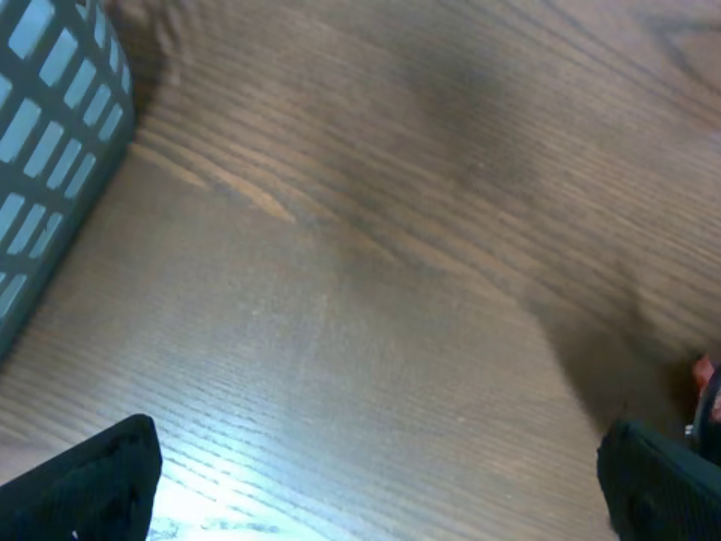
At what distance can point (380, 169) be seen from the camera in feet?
1.116

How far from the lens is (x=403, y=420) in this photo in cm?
31.8

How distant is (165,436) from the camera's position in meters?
0.305

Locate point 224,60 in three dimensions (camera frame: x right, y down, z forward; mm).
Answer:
(-95, -146, 342)

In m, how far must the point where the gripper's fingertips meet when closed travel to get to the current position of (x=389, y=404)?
0.231

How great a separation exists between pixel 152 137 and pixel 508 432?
0.309m

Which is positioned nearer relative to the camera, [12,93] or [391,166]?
[12,93]

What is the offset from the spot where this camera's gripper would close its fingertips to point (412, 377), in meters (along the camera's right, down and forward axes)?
(0.032, 0.037, 0.227)

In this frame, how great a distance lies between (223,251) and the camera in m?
0.324

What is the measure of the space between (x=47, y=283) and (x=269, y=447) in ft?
0.571

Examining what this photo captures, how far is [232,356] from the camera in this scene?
0.315m

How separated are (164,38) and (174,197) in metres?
0.114

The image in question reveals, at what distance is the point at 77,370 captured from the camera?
30.7 cm

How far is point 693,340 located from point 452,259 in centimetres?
18.6

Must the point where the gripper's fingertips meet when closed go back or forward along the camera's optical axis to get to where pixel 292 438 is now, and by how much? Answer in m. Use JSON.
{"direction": "forward", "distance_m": 0.216}

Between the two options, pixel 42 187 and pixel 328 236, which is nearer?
pixel 42 187

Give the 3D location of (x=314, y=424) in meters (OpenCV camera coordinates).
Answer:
(-0.029, 0.099, 0.314)

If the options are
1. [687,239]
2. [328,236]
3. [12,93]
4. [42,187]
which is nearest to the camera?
[12,93]

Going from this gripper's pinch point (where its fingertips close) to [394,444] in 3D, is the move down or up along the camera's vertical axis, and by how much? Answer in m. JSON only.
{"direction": "down", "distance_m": 0.079}

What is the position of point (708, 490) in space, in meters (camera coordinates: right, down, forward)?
(0.047, 0.030, 0.063)

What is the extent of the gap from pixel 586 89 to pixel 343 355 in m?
0.269

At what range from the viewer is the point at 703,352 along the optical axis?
341 millimetres

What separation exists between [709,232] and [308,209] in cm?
29.8

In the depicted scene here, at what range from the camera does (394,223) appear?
0.336m

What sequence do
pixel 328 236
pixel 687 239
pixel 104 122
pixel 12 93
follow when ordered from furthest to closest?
pixel 687 239 > pixel 328 236 > pixel 104 122 > pixel 12 93

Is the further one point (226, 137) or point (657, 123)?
point (657, 123)

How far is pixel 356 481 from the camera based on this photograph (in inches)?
12.23
